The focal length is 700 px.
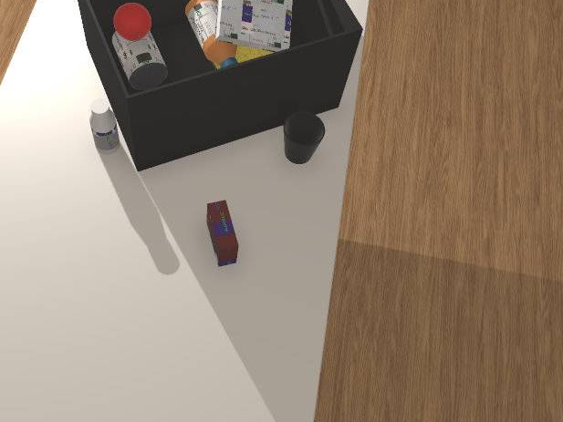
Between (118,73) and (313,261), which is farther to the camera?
(313,261)

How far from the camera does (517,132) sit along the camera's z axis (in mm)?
2412

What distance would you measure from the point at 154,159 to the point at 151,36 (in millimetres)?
245

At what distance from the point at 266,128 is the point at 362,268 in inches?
36.96

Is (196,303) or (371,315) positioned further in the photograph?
(371,315)

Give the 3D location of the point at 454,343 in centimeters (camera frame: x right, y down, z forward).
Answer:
(50.0, 38.2, 204.7)

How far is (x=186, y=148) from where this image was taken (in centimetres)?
122.3

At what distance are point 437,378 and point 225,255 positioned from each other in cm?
109.5

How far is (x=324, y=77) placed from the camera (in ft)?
3.99

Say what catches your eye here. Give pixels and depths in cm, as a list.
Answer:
- bottle (104, 127): 115.6 cm
- cup (302, 134): 126.9 cm
- can (140, 61): 123.7 cm

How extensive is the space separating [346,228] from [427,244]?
0.837 feet

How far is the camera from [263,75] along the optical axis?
3.700 feet

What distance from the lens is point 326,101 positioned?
1.29 metres

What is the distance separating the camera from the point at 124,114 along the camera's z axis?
3.671ft

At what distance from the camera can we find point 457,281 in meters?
2.14

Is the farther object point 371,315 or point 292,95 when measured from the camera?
point 371,315

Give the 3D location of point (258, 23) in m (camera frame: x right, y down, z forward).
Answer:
(-0.038, -0.314, 1.162)

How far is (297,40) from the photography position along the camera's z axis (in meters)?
1.39
